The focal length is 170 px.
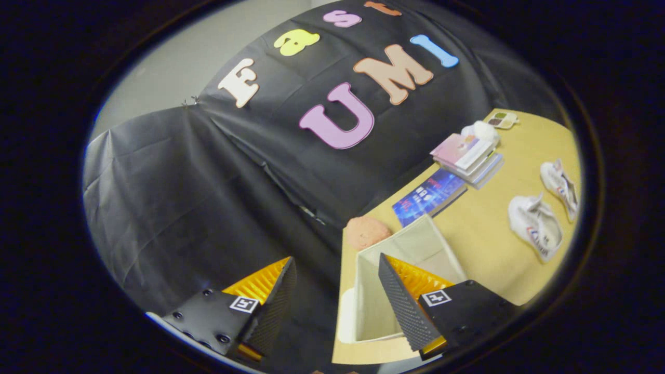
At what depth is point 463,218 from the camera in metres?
0.398

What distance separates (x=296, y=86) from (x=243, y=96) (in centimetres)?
30.5

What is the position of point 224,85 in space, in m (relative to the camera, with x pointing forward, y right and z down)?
(0.628, -0.660, -0.730)

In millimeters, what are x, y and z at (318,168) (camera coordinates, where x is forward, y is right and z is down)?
(853, -91, -148)

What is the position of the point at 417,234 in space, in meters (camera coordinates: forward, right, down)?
(0.345, 0.184, 0.105)

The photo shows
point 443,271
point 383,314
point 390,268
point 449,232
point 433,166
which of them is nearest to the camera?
point 390,268

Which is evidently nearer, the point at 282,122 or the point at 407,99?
the point at 407,99

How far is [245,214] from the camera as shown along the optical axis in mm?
689

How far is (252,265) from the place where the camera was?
1.940 ft

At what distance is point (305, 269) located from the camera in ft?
2.457

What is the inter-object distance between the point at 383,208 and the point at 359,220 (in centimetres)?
17.9

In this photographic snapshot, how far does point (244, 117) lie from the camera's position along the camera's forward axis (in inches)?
29.10

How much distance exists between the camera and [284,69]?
60.4 centimetres

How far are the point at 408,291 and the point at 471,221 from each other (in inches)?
17.77

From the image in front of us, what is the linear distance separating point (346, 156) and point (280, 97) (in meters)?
0.481

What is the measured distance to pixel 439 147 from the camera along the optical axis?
1.972 ft

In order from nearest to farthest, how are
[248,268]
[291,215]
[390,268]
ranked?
[390,268], [248,268], [291,215]

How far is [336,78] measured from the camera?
0.625 meters

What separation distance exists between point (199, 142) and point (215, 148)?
11.4 cm

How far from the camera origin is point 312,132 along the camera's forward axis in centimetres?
76.8

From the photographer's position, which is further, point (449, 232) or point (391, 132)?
point (391, 132)

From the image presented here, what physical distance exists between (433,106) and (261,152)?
0.926 m
